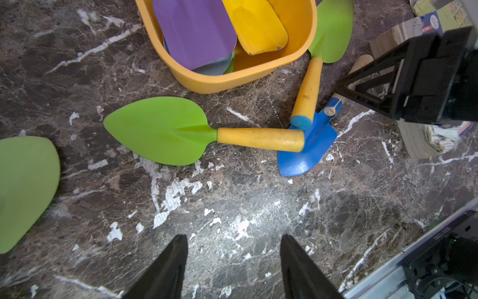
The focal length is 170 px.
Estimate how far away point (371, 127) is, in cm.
26.9
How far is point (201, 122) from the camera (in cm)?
19.9
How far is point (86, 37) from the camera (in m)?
0.178
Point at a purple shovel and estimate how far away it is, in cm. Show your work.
Position in the image: (195, 22)
Endpoints: (164, 38), (227, 13)
Size in pixels = √((227 - 164)² + (38 - 13)²) = 68 px
Real size ≈ 6.9 cm
Distance from the camera = focal length · real size / size in pixels = 170 · 6.9 / 68 = 17.2 cm
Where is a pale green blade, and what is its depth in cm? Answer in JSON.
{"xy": [331, 40], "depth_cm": 24.7}
